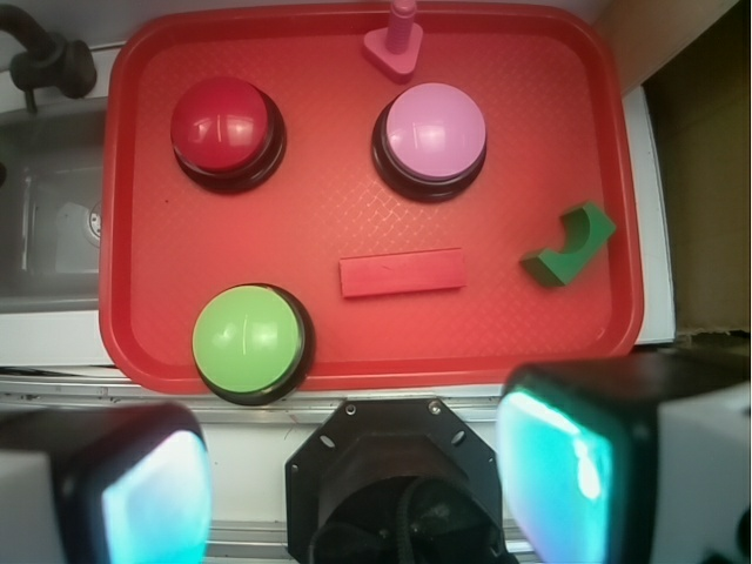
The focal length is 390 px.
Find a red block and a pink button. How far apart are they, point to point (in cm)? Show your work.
Red block: at (401, 273), depth ≈ 28.5 cm
Pink button: at (432, 135), depth ≈ 26.8 cm
Difference in the image plane ≈ 9.7 cm
Depth difference = 28.5 - 26.8 = 1.7 cm
Straight-line distance = √(difference in the image plane² + depth difference²) = √(9.7² + 1.7²) = 9.8 cm
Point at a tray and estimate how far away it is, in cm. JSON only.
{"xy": [129, 212], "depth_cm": 29.6}
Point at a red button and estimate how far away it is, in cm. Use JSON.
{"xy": [226, 129], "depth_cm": 26.9}
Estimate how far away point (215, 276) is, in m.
0.29
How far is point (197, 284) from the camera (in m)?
0.29
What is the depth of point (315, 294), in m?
0.29
